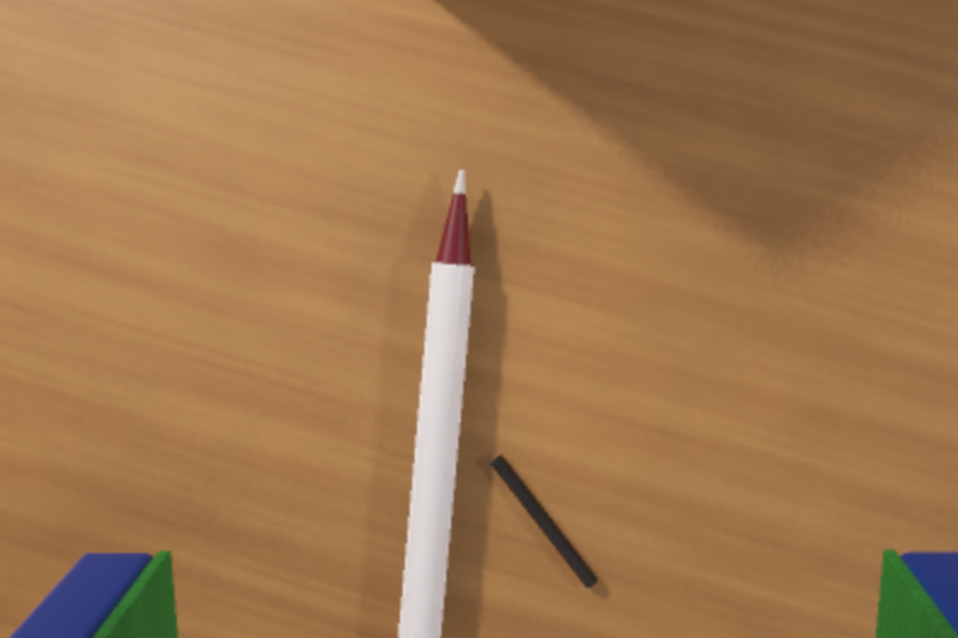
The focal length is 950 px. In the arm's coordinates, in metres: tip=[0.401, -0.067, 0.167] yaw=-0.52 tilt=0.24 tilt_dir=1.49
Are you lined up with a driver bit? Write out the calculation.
Driver bit: at (544, 522)
Going straight down, the gripper lands at: (570, 461)
Gap right in the image: about -0.006 m
Gap up in the image: about -0.012 m
Image right, in the arm's axes = (cos(yaw), sin(yaw)) = (cos(-0.52), sin(-0.52)) = (0.868, -0.497)
Image up, in the arm's axes = (-sin(yaw), cos(yaw)) = (0.497, 0.868)
Move = gap right * image right + gap up * image up = -0.006 * (0.868, -0.497) + (-0.012) * (0.497, 0.868) = (-0.011, -0.007) m
Target = tip + move = (0.401, -0.067) + (-0.011, -0.007) = (0.390, -0.074) m
Length of the move = sqrt((-0.011)^2 + (-0.007)^2) = 0.013 m
Lined up (within 0.02 m)? 0.013 < 0.02, so yes
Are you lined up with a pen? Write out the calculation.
Pen: at (435, 459)
Going straight down, the gripper lands at: (570, 461)
Gap right in the image: about -0.029 m
Gap up in the image: about 0.002 m
Image right, in the arm's axes = (cos(yaw), sin(yaw)) = (cos(-0.52), sin(-0.52)) = (0.868, -0.497)
Image up, in the arm's axes = (-sin(yaw), cos(yaw)) = (0.497, 0.868)
Move = gap right * image right + gap up * image up = -0.029 * (0.868, -0.497) + 0.002 * (0.497, 0.868) = (-0.024, 0.016) m
Target = tip + move = (0.401, -0.067) + (-0.024, 0.016) = (0.377, -0.051) m
Length of the move = sqrt((-0.024)^2 + 0.016^2) = 0.029 m
Lined up (within 0.02 m)? 0.029 >= 0.02, so no
